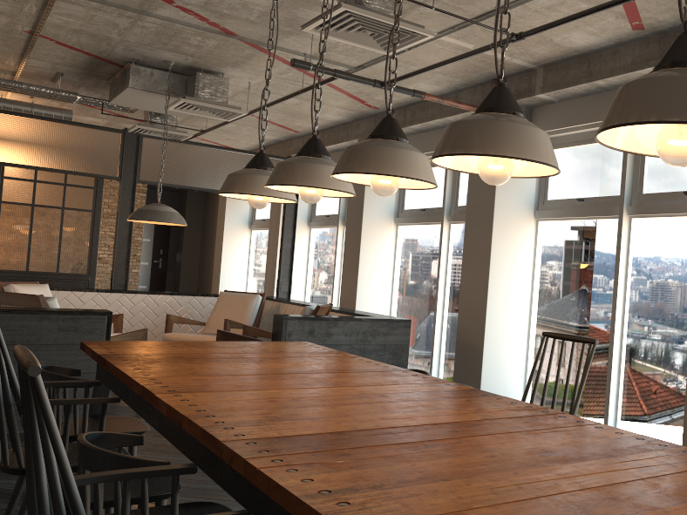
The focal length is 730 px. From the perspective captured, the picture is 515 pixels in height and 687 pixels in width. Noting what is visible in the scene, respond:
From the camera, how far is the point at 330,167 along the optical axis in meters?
3.09

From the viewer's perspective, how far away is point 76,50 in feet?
25.7

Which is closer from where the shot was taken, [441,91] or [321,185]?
[321,185]

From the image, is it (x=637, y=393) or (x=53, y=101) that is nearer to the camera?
(x=637, y=393)

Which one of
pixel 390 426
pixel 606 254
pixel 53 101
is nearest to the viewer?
pixel 390 426

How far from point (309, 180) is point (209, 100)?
5.09 meters

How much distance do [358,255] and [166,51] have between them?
2977 mm

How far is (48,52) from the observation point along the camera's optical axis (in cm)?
811

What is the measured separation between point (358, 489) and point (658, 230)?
4.44 m

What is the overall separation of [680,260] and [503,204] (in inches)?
73.0

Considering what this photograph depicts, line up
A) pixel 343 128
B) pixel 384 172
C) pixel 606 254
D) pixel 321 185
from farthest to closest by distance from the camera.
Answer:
pixel 343 128 → pixel 606 254 → pixel 321 185 → pixel 384 172

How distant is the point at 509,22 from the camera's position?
200 cm

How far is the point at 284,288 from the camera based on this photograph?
424 inches

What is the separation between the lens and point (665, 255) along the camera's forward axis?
517cm

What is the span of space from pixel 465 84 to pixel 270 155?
13.8 feet

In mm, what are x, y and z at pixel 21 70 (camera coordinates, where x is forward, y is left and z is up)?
(9072, 3228, 1966)

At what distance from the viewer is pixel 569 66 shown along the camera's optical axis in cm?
576

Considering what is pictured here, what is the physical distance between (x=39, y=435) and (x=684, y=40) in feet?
4.80

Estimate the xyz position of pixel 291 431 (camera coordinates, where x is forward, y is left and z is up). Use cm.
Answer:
(210, 13, -48)

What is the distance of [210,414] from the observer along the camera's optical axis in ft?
7.68

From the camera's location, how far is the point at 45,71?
29.6 ft

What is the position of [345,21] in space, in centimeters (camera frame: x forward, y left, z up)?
(453, -2, 140)

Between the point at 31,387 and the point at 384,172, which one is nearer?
the point at 31,387
